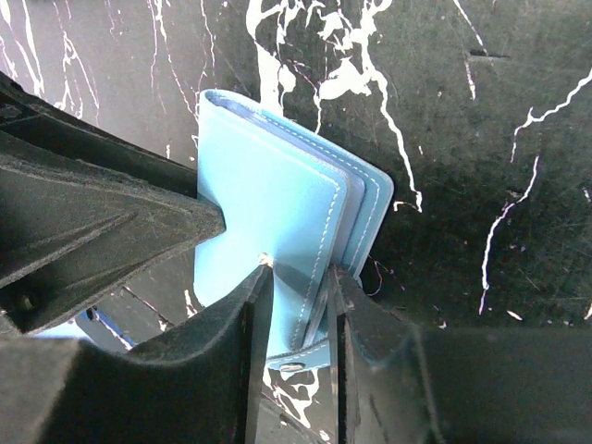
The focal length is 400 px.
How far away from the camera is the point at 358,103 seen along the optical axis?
0.126 m

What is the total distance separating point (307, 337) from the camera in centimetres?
17.0

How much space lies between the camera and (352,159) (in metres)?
0.134

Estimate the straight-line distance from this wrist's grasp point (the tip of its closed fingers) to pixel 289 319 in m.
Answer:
0.028

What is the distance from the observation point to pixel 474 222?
116 mm

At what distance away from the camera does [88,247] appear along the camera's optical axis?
0.488 feet

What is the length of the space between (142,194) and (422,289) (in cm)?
10.4

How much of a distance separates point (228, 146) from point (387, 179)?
5.9 centimetres

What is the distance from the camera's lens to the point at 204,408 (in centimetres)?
6.1

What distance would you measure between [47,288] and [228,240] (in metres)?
0.068

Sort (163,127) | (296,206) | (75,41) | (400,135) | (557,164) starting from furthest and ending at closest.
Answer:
(75,41) > (163,127) > (296,206) > (400,135) > (557,164)

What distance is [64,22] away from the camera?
0.721 feet

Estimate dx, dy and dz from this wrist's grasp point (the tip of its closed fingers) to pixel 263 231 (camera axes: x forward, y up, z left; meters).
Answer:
(0.007, 0.015, 0.013)

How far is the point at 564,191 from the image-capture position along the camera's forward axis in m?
0.098

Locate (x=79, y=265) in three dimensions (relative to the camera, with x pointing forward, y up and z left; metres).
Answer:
(0.151, -0.016, 0.079)

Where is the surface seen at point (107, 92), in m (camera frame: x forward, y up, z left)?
(0.220, 0.069, 0.100)

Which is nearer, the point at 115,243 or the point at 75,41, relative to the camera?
the point at 115,243

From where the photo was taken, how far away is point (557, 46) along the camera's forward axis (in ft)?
0.288

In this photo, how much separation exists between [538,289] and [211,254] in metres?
0.129

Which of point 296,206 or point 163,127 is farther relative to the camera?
point 163,127

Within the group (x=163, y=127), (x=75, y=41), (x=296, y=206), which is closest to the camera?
(x=296, y=206)

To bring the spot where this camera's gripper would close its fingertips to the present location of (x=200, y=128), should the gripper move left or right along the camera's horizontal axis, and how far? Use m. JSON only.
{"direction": "left", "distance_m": 0.037}

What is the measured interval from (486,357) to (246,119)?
4.97 inches

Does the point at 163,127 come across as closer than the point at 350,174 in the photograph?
No

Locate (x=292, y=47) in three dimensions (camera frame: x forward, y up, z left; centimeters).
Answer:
(13.4, 5.8, 0.1)

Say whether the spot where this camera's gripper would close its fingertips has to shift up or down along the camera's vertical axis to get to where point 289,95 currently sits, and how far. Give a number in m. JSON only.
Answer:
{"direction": "up", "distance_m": 0.064}
